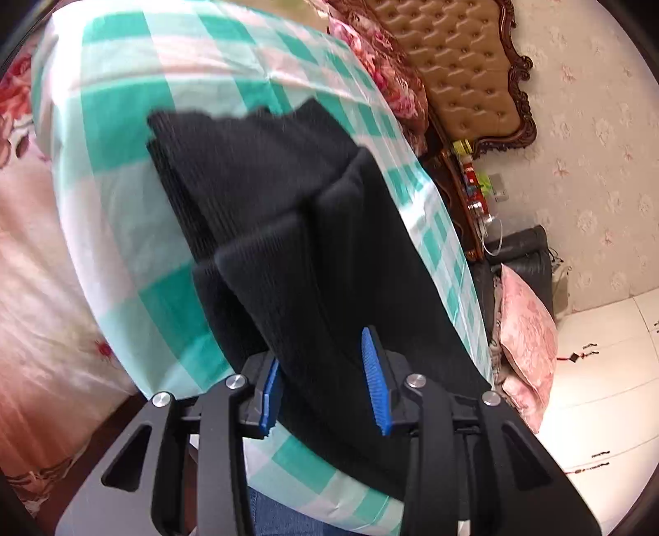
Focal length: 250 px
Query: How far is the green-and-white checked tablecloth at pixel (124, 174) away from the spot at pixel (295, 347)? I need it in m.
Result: They're about 0.114 meters apart.
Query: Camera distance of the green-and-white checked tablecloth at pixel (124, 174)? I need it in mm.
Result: Maybe 82 millimeters.
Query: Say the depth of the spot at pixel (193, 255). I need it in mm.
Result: Roughly 111 millimeters.
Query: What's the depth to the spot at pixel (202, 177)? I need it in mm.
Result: Close to 102 millimeters.
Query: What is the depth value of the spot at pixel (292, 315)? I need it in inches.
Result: Estimated at 4.3 inches.
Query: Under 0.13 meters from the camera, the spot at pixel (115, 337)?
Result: yes
